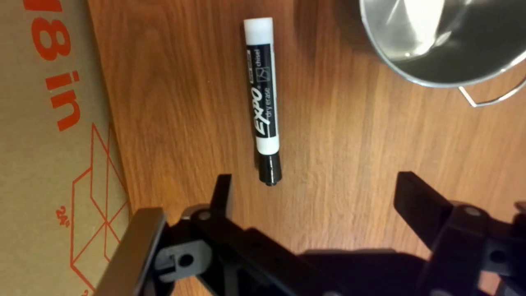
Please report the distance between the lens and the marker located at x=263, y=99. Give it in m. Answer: Approximately 0.201 m
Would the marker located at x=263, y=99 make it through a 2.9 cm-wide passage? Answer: Yes
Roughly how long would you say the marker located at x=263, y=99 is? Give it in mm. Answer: Approximately 117 mm
